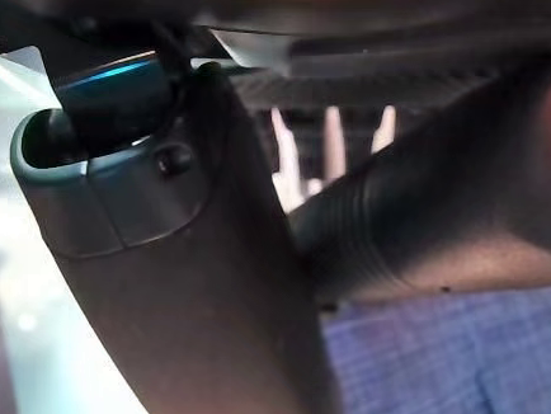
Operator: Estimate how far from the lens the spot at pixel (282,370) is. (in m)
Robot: Somewhere near 0.071 m.
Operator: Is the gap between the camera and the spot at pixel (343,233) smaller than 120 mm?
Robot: Yep
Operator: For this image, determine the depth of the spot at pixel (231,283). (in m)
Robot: Somewhere near 0.062 m.
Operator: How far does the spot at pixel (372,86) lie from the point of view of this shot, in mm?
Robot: 73 mm.
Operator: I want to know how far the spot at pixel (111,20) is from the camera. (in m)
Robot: 0.053 m or so.
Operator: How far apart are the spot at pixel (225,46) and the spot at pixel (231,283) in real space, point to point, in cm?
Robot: Roughly 3.6 cm.
